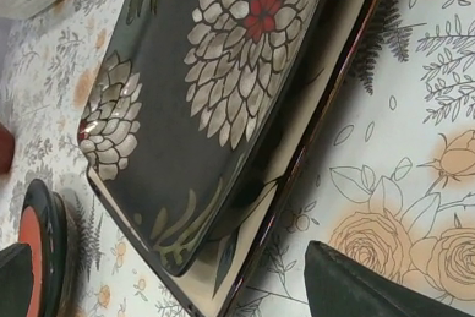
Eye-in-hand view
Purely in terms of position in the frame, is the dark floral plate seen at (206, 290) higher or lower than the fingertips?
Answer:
In the frame, the dark floral plate seen at (206, 290) appears lower than the fingertips.
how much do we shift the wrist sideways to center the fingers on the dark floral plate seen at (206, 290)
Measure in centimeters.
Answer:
1.9 cm to the right or so.
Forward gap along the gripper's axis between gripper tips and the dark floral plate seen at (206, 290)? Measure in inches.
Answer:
1.8 in or so.
